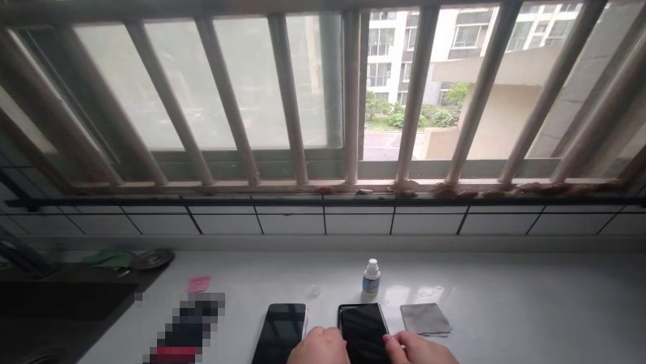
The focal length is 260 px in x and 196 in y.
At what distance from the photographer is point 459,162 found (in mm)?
497

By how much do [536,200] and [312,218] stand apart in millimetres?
464

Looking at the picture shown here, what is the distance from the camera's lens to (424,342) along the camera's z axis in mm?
297

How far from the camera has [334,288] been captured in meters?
0.477

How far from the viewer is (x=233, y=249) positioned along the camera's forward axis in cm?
60.2

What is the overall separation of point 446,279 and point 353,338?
0.241m

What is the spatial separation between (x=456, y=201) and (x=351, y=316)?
360 millimetres

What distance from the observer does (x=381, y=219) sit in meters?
0.565

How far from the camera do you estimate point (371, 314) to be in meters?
0.410

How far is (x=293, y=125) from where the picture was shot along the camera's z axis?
18.87 inches

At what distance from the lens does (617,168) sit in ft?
1.590

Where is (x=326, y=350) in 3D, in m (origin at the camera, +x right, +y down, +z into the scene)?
(0.004, 0.273, 0.275)

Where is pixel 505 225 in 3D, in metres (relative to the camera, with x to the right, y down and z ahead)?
(0.407, 0.127, 0.547)

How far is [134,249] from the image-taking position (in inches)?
24.84

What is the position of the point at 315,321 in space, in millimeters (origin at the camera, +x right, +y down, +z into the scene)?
(-13, 321, 404)

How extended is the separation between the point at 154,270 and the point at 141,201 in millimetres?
209

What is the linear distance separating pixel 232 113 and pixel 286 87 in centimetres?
11.1
